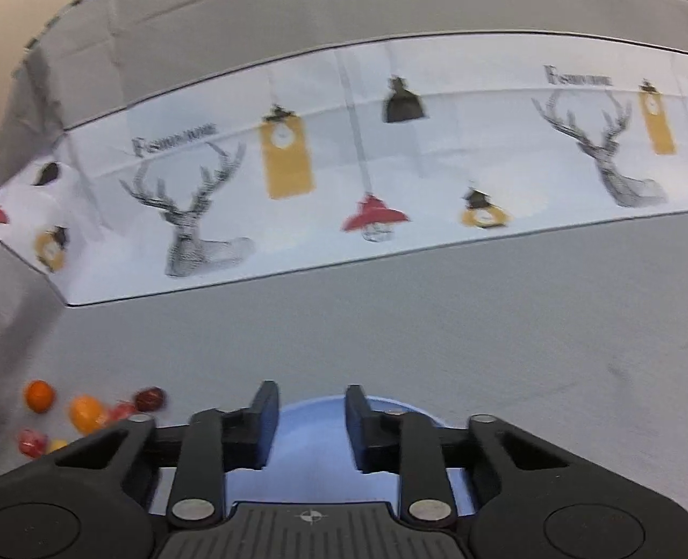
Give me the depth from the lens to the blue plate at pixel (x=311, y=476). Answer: Approximately 10.2 in.
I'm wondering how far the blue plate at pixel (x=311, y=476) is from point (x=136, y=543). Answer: Somewhere around 9.4 in.
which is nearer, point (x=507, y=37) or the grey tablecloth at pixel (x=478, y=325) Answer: The grey tablecloth at pixel (x=478, y=325), I think.
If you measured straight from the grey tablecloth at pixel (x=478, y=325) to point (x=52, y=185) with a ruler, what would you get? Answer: That's roughly 24.5 in.
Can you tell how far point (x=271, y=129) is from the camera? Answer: 20.6 in, roughly.
